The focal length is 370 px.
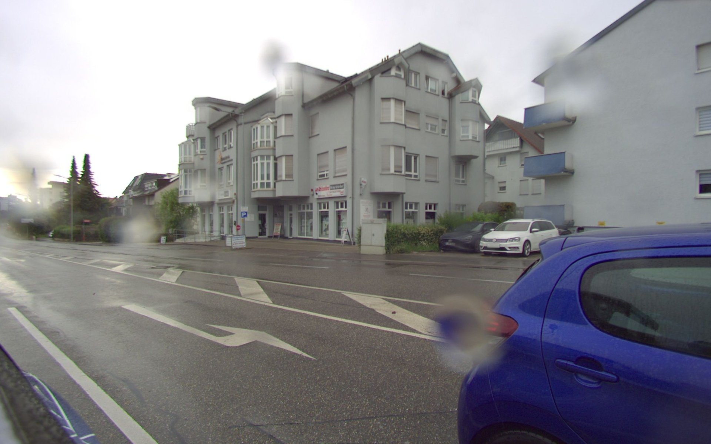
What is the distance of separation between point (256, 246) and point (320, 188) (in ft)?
18.5

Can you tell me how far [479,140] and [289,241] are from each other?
17072 millimetres

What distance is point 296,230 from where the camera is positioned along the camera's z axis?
1093 inches

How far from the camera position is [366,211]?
73.6ft

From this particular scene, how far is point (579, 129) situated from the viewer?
19.3 meters

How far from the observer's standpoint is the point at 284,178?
1015 inches

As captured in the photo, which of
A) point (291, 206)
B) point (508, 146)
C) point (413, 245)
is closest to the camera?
point (413, 245)

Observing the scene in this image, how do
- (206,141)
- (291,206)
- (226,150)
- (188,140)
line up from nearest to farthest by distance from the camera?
(291,206), (226,150), (206,141), (188,140)

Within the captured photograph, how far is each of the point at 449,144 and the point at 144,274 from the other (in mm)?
22159

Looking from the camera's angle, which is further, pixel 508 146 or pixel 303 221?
pixel 508 146

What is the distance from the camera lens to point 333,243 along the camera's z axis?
2371 centimetres

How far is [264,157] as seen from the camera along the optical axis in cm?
2719

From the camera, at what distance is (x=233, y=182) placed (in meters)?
29.3

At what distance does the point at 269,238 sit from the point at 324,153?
916cm

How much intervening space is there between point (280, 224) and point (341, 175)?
9.52m

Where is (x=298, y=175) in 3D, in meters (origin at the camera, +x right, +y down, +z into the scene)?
(-3.59, -3.01, 25.57)

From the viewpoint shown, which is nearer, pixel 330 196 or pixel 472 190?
pixel 330 196

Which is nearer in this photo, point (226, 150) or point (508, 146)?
point (226, 150)

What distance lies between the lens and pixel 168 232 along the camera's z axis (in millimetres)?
40210

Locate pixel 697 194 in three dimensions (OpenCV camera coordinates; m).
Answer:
(14.75, -1.08, 15.69)

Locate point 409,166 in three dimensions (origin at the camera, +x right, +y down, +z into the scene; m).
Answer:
(4.31, -3.86, 26.89)

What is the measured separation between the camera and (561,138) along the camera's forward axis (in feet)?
65.5

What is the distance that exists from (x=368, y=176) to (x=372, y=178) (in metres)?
0.36
